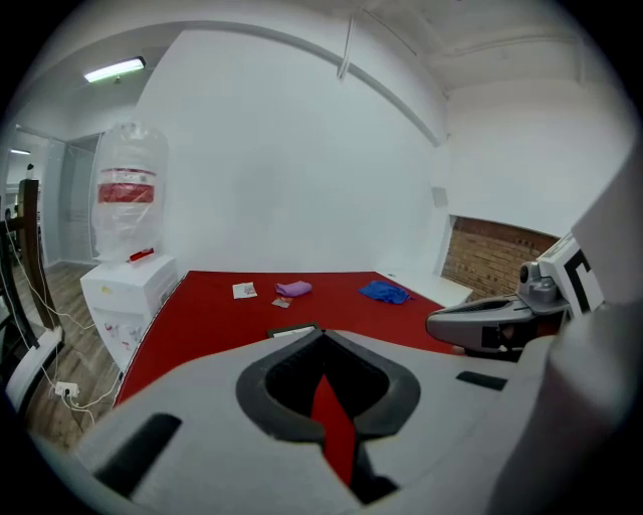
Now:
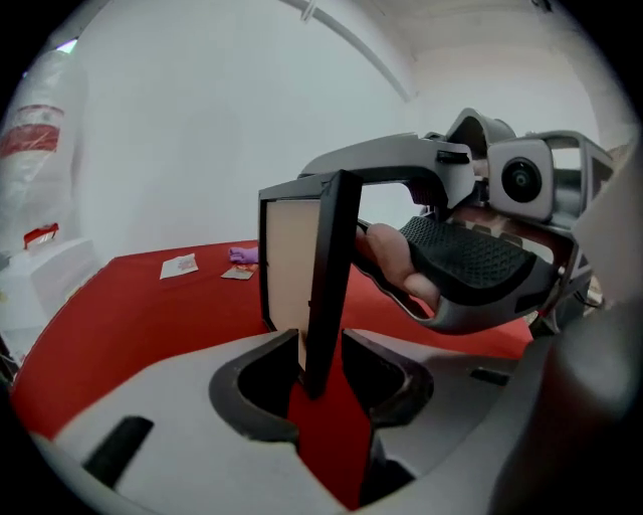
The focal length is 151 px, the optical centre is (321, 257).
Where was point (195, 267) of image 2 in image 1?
[255, 293]
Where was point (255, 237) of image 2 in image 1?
[291, 271]
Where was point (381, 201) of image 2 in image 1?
[400, 244]
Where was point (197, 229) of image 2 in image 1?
[253, 262]
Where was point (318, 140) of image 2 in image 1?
[347, 198]
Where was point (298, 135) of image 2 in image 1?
[331, 195]
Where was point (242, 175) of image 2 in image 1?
[288, 228]
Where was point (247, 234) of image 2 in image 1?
[286, 268]
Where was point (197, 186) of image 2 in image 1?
[256, 233]
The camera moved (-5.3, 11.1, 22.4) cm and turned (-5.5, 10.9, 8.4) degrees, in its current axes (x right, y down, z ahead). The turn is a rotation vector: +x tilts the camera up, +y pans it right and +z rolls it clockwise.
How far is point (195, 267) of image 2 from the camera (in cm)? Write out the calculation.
In image 1: (255, 293)
Lens distortion: too large to triangulate
Estimated depth ≈ 28.7 cm
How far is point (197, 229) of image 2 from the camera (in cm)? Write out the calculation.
In image 1: (253, 262)
Lens distortion: too large to triangulate
Estimated depth ≈ 42.3 cm
